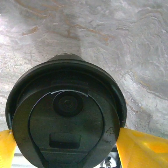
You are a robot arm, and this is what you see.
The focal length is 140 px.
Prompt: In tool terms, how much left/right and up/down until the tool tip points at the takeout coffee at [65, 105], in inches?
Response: 0.0 in to the left, 1.0 in up.

